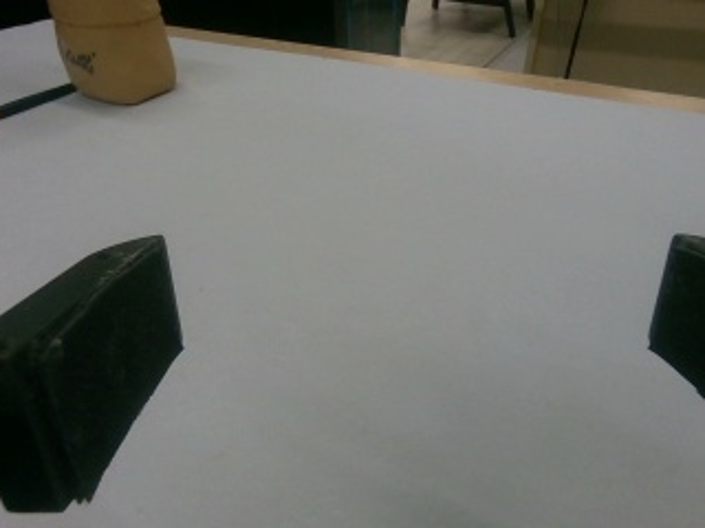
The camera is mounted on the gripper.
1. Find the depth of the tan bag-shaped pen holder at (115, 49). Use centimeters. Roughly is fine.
It's about 36 cm away.
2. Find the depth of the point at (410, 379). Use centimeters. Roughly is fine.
It's about 17 cm away.
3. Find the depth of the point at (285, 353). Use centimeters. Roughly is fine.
It's about 18 cm away.
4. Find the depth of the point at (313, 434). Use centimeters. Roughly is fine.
It's about 16 cm away.
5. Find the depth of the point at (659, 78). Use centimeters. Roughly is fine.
It's about 132 cm away.
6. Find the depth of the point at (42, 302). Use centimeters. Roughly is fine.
It's about 7 cm away.
